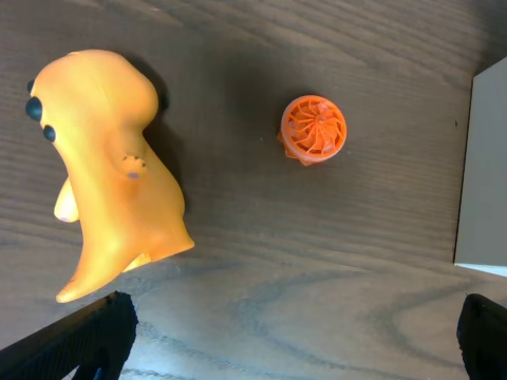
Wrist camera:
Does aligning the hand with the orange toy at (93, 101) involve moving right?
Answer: No
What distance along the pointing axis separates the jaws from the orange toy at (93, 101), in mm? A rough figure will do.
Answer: ~125mm
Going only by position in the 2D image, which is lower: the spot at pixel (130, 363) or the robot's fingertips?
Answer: The spot at pixel (130, 363)
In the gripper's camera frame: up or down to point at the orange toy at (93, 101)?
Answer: Up
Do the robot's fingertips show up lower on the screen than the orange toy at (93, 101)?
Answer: Yes
